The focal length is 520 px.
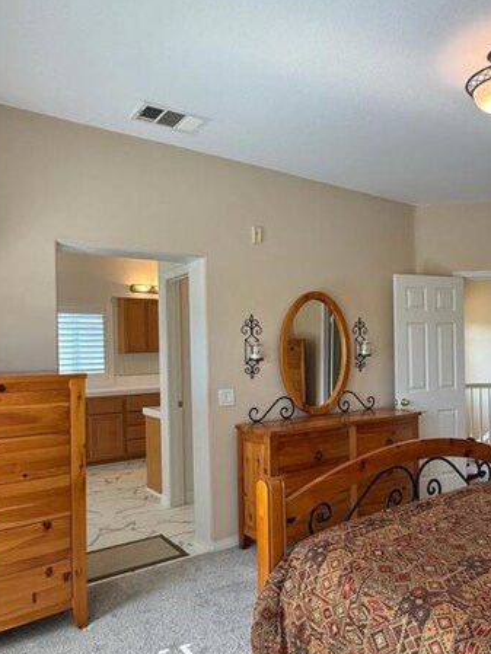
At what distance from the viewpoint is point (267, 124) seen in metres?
3.42

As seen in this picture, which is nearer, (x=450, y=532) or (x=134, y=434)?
(x=450, y=532)

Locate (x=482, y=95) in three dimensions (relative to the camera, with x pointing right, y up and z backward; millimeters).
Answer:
(1148, 1101, -2495)

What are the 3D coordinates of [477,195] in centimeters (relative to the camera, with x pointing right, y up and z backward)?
(221, 122, -486)

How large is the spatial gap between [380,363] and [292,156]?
2032mm

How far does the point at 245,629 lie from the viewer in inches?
105

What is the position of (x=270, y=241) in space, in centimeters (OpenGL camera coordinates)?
(22, 67, -424)

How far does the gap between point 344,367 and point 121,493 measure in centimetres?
271

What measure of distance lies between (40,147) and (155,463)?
10.6 ft

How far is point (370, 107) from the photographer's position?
3.14 meters

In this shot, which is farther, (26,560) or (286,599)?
(26,560)

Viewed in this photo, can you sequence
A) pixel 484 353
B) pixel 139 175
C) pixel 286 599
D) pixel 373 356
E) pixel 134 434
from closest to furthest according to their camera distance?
pixel 286 599 → pixel 139 175 → pixel 373 356 → pixel 134 434 → pixel 484 353

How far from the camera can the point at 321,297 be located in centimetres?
443

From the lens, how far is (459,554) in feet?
6.23

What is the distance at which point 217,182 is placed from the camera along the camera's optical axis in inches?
158

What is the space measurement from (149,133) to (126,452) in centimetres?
451

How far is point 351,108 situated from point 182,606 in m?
3.09

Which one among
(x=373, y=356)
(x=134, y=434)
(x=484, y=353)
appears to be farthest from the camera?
(x=484, y=353)

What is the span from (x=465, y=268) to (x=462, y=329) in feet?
2.00

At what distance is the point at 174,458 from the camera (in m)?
4.91

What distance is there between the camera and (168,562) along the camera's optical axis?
3.62m

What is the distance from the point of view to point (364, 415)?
427 cm

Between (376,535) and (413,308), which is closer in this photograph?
(376,535)
